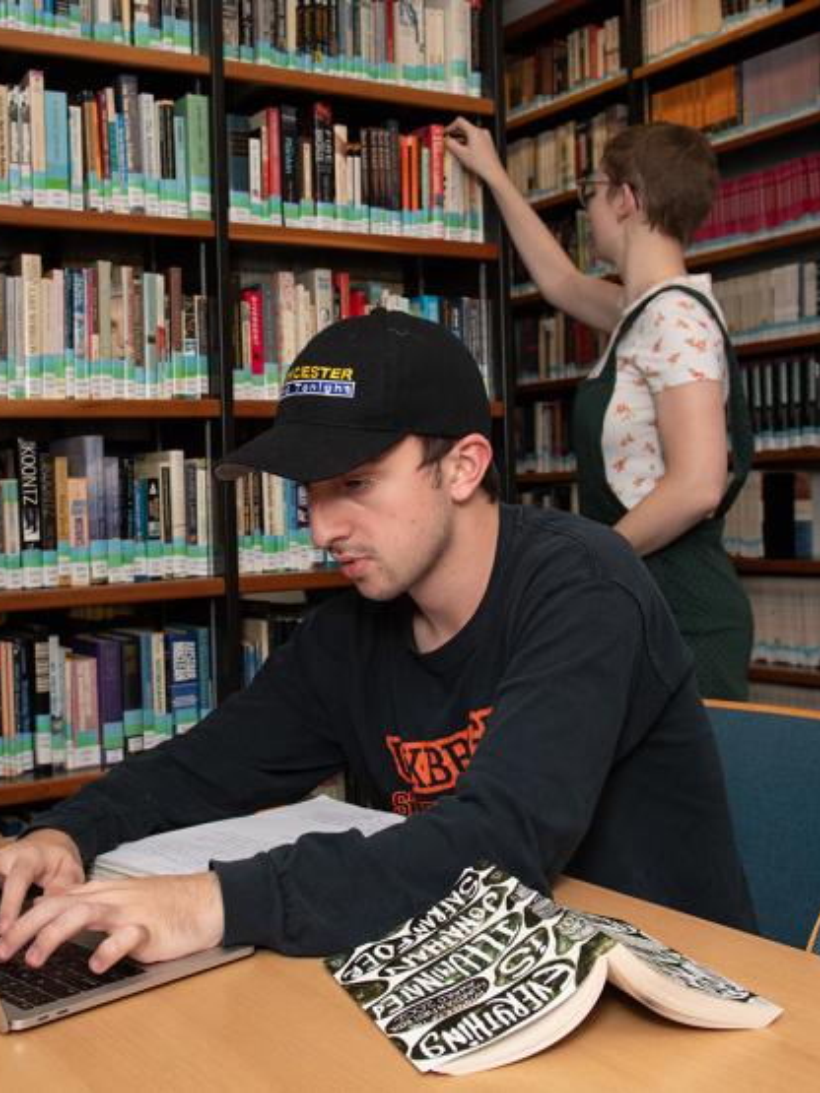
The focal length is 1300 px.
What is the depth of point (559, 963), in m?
0.832
